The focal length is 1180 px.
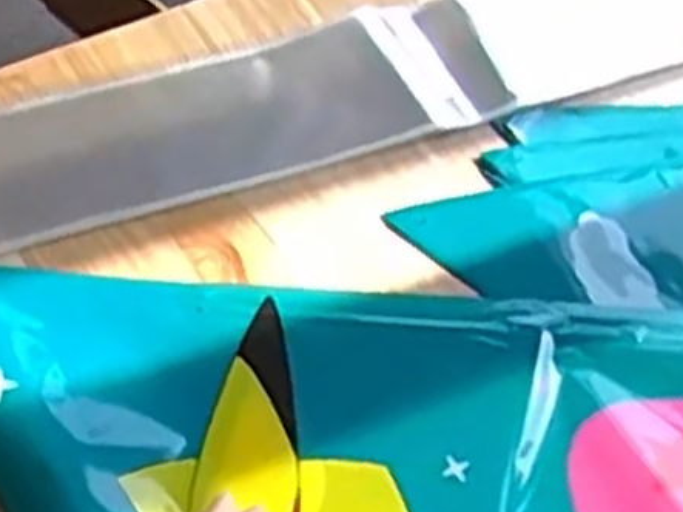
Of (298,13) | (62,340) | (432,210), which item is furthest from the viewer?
(298,13)

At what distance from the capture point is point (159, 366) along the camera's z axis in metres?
0.56

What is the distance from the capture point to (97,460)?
52.9cm

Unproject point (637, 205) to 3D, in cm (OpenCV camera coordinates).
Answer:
(16.1, -2.8, 68.4)

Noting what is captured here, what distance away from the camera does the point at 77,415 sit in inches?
21.02

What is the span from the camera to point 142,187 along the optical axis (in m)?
0.62

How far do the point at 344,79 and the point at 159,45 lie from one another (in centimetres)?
10.9

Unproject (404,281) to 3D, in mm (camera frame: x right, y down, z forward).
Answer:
(32, 13, 633)

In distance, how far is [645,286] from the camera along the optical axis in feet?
2.14

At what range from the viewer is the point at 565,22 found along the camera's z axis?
0.75 meters

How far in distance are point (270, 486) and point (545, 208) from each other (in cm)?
22.6

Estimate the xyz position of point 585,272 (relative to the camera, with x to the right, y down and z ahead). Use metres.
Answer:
(0.126, 0.009, 0.649)

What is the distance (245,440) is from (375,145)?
19.7 centimetres

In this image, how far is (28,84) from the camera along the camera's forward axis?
2.127 feet

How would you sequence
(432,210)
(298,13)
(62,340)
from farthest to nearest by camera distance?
(298,13) > (432,210) > (62,340)

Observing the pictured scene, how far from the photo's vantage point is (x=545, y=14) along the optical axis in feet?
2.46

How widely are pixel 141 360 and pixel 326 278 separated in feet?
0.37

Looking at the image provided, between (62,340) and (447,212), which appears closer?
(62,340)

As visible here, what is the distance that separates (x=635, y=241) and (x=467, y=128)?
4.31 inches

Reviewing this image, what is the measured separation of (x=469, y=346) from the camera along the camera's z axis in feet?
2.00

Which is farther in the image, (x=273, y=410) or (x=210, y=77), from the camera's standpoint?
(x=210, y=77)

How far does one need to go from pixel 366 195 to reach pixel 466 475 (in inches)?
6.57

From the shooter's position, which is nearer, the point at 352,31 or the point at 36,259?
the point at 36,259
